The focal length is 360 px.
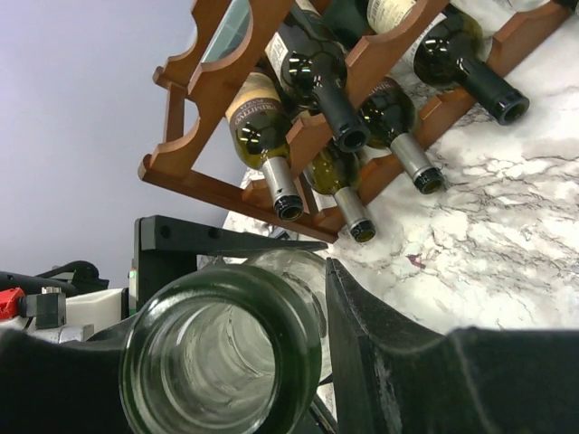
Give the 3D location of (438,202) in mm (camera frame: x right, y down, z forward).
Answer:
(157, -19, 381)

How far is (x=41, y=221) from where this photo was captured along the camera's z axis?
0.697 metres

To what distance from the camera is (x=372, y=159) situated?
0.422m

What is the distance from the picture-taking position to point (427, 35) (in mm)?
362

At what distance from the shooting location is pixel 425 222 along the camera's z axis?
38.6cm

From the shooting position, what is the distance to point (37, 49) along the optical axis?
0.614 m

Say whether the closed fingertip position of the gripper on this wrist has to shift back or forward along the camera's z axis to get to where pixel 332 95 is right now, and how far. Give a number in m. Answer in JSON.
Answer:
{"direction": "forward", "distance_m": 0.173}

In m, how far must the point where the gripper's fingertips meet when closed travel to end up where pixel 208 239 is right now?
0.099

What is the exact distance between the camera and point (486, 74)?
329 mm

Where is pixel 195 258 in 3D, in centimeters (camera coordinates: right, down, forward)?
(-6.6, 2.6, 24.2)

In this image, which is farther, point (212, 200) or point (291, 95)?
point (212, 200)

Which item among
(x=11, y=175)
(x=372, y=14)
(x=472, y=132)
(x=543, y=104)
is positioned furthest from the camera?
(x=11, y=175)

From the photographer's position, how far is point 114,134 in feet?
2.319

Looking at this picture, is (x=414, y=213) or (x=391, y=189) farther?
(x=391, y=189)

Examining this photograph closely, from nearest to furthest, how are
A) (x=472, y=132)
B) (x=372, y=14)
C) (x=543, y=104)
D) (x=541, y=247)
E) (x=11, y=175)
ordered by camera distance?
(x=541, y=247), (x=543, y=104), (x=472, y=132), (x=372, y=14), (x=11, y=175)

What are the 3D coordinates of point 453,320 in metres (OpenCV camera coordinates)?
(0.152, 0.095, 0.331)

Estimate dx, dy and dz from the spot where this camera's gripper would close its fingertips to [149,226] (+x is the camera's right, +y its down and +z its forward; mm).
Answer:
(-81, -15, 66)

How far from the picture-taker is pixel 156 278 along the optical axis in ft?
0.713

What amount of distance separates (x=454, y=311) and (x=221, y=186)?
27.5 cm

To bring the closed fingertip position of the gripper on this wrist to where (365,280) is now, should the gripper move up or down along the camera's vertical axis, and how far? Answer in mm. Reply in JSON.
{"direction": "down", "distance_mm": 55}

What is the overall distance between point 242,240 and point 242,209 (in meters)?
0.176

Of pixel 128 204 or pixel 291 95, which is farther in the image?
pixel 128 204

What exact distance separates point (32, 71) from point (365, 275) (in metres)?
0.668

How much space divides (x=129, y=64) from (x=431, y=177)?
2.025ft

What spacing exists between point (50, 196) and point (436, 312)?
0.721 meters

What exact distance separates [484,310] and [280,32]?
336 mm

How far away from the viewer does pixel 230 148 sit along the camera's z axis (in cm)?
81.1
